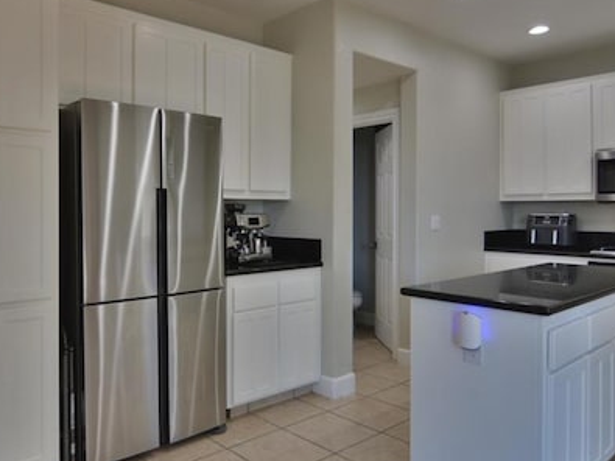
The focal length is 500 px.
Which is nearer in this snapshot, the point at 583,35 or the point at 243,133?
the point at 243,133

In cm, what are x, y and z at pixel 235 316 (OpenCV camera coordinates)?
(-46, 54, 313)

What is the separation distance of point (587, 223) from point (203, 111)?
3.94 m

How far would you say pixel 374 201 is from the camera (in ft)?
18.5

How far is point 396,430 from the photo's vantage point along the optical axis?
3.13 m

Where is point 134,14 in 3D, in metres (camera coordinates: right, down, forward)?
(-1.04, -1.30, 2.85)

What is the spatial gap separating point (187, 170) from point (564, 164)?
12.3ft

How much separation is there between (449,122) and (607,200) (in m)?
1.54

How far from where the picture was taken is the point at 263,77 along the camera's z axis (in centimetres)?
358

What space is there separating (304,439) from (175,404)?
2.56 ft

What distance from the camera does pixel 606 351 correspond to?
2581 millimetres

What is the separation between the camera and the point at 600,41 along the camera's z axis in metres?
4.78

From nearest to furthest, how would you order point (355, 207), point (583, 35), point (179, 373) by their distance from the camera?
point (179, 373)
point (583, 35)
point (355, 207)

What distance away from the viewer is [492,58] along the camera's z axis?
16.9ft

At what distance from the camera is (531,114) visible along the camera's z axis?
5075 mm

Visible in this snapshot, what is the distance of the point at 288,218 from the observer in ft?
12.6

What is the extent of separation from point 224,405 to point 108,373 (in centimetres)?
82

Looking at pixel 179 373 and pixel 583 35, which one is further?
pixel 583 35

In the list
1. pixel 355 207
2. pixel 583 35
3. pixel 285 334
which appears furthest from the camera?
pixel 355 207

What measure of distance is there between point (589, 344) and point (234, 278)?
73.0 inches

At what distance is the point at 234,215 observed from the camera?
141 inches

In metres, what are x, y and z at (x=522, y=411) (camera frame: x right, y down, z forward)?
(0.83, 0.71, 2.12)

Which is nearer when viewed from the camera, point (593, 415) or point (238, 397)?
point (593, 415)
